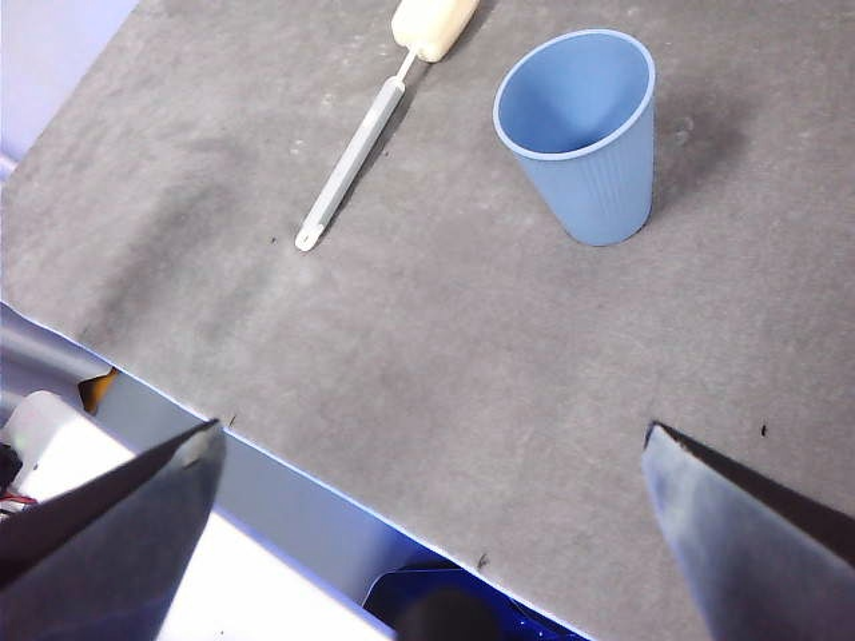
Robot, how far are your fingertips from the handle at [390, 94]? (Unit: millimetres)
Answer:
441 mm
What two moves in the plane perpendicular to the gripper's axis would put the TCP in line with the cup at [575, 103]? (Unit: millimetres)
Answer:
right: 82 mm, up: 62 mm
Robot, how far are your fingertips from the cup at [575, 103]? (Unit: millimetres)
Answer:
285 mm
